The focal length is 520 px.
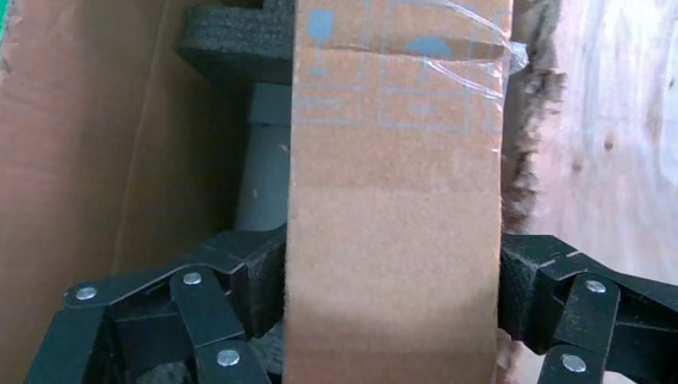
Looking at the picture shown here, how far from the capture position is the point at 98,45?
1.184ft

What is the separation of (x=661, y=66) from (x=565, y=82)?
8.0 cm

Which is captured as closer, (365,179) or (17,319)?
(365,179)

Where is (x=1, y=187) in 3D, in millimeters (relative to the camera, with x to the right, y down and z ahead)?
(-202, -3, 315)

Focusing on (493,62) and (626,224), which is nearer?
(493,62)

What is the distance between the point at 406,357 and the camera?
123 mm

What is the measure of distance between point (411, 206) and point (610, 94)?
1.274ft

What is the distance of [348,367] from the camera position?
12.3cm

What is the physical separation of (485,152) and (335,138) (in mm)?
35

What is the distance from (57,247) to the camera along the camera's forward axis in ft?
1.19

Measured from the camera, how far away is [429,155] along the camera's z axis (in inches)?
4.76

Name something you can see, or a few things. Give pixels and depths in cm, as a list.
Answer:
- cardboard box (398, 138): 12.1 cm

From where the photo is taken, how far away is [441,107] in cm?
12.0

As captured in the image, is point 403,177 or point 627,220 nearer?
point 403,177

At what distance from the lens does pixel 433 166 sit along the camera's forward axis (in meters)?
0.12

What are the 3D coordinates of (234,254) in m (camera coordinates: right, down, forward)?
(-0.024, 0.014, 0.121)

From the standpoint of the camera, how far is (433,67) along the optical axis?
0.12 metres
